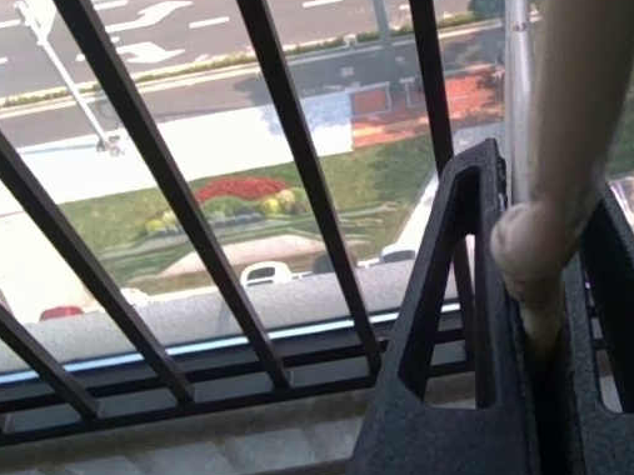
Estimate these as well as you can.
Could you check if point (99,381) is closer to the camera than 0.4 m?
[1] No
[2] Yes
[1]
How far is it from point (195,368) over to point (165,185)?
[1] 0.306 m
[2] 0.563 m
[1]
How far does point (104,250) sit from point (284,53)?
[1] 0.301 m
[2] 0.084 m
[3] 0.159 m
[1]
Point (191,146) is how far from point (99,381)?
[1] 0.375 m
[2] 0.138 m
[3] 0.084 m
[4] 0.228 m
[1]
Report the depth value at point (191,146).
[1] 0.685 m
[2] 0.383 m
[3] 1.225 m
[1]
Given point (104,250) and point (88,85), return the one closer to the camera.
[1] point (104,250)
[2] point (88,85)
[2]
